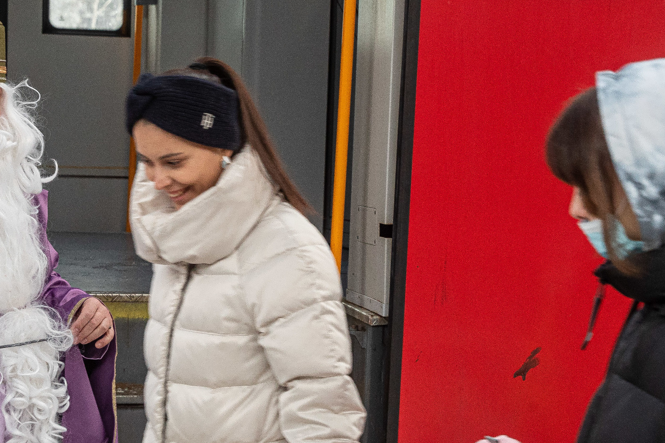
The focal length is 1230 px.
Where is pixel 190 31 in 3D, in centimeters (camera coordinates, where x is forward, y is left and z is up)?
(555, 64, 86)

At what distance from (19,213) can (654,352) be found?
157 centimetres

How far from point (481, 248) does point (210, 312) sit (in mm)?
1101

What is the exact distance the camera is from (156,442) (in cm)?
214

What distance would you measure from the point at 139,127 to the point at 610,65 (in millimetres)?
1440

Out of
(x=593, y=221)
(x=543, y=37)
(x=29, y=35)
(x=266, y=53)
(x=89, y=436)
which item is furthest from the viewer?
(x=29, y=35)

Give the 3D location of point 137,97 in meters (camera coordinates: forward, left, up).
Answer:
(2.12, 0.34, 0.21)

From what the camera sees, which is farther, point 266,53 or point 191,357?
point 266,53

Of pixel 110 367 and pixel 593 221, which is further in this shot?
pixel 110 367

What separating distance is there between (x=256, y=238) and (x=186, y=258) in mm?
126

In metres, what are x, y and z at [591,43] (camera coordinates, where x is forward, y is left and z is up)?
(3.08, -0.64, 0.44)

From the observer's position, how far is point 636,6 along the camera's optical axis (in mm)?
3095

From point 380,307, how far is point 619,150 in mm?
1829

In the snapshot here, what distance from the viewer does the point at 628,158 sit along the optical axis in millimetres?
1368

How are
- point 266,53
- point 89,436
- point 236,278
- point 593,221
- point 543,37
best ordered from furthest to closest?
point 266,53 > point 543,37 > point 89,436 > point 236,278 > point 593,221

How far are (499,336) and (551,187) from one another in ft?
1.27

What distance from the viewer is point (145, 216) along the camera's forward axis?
2.17 meters

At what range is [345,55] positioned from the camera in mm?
3134

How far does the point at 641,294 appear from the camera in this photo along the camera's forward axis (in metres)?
1.39

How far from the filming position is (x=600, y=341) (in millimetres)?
3140

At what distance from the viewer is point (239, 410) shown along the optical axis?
208cm

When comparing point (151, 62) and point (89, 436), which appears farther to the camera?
point (151, 62)

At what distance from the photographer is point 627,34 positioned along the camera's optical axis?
310 cm
